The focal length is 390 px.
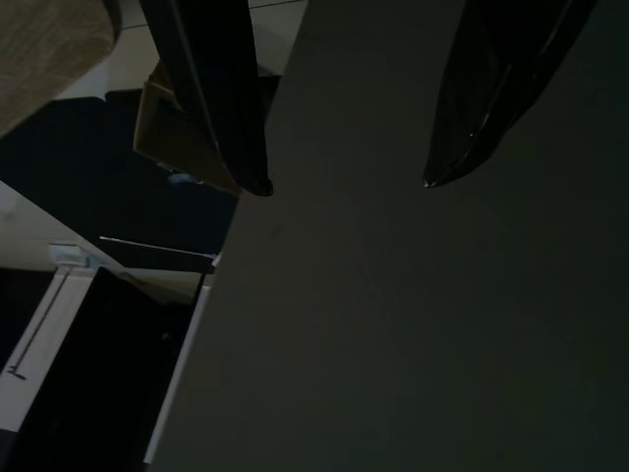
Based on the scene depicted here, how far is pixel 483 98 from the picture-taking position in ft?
0.246

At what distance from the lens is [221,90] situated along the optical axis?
7.0 cm

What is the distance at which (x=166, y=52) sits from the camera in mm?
65

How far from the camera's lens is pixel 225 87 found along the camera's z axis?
0.229ft

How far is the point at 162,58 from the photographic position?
66mm

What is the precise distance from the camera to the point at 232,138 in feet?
0.261

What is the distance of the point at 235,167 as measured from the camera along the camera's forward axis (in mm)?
87
